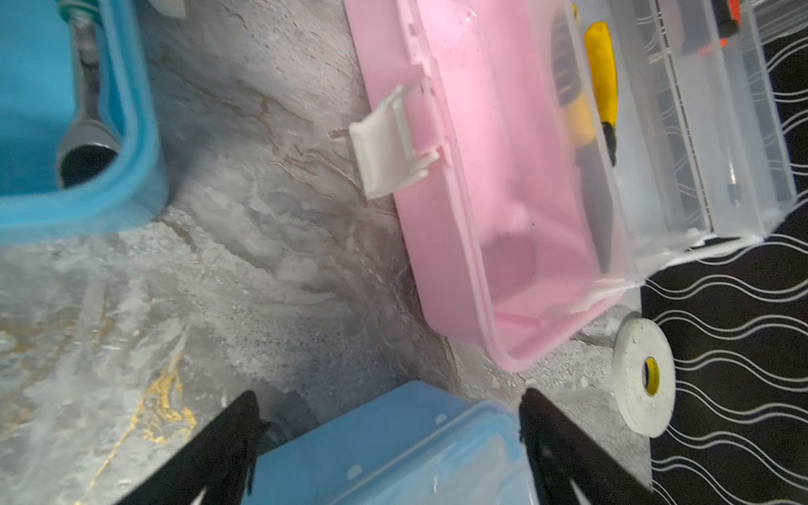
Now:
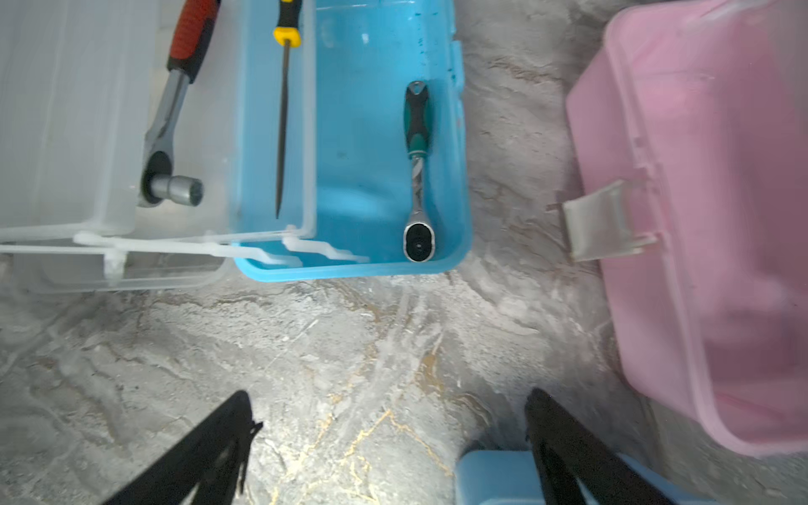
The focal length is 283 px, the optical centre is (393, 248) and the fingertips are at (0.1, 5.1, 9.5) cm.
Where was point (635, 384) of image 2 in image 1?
[435, 326]
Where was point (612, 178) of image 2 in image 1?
[393, 85]
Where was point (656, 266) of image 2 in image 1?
[440, 186]
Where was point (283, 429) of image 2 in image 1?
out of view
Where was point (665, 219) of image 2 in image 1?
[444, 126]
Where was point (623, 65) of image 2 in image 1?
out of view
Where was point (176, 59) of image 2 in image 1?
out of view
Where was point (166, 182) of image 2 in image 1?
out of view
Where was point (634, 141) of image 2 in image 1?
[409, 27]
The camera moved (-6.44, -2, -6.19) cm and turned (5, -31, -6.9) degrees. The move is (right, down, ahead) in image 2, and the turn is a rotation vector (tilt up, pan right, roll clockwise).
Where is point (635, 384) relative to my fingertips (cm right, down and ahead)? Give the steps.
Match in image 1: (435, 326)
Lens distortion: small
Corrected for the turn = (435, 326) rotated by (-5, 31, 6.9) degrees = (614, 397)
Shift in x = 614 - 635 = -21 px
Pixels from centre = 614 - 393 = 221 px
Depth = (focal length × move right - pixels from centre × move ahead) / shift = (283 × (-6.44) - 221 × (-6.19)) / (-21) = (-1822.52 - (-1367.99)) / (-21) = -454.53 / (-21) = 21.6 cm
Right of the camera ≈ 18.6 cm
Down from the camera ≈ 9.7 cm
Offset = (right, down, depth) - fingertips = (18.6, 9.7, 21.6) - (0.1, 5.1, 9.5) = (18.5, 4.6, 12.1) cm
If I closed now, would that point be between the fingertips? no
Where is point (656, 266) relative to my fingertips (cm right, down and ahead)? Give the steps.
Match in image 1: (440, 186)
Lens distortion: small, but non-square pixels can throw off triangulation
Depth ≈ 17.9 cm
Right of the camera = (x - centre x) × depth / focal length = (656 - 393) × 17.9 / 283 = 16.6 cm
Down from the camera = (y - centre y) × depth / focal length = (266 - 248) × 17.9 / 283 = 1.1 cm
Offset = (right, down, depth) - fingertips = (16.6, 1.1, 17.9) - (0.1, 5.1, 9.5) = (16.5, -4.0, 8.4) cm
If I closed now, would that point be between the fingertips? no
